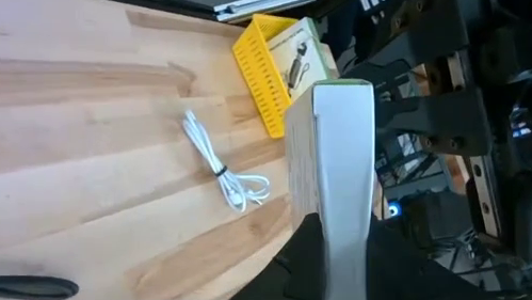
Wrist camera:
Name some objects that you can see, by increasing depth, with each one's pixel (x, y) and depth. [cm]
1. white cable: [236, 194], 35.6 cm
2. yellow plastic basket: [252, 53], 41.8 cm

